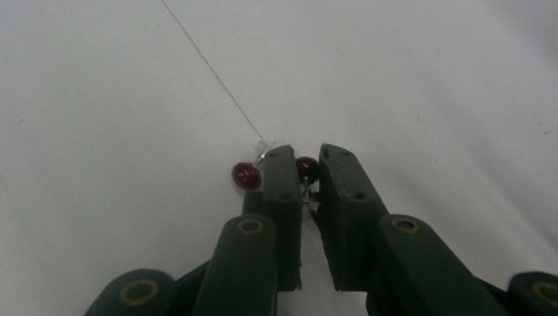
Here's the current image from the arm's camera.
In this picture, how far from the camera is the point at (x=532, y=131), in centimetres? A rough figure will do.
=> Approximately 12 centimetres.
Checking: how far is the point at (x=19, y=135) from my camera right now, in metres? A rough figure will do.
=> Approximately 0.13 metres.
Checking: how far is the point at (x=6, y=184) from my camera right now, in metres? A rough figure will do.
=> Approximately 0.13 metres.
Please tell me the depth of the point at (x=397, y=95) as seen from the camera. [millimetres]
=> Approximately 130 millimetres.
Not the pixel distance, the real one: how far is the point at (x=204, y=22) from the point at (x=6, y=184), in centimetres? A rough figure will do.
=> Approximately 10 centimetres.
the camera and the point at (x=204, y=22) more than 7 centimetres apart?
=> Yes.
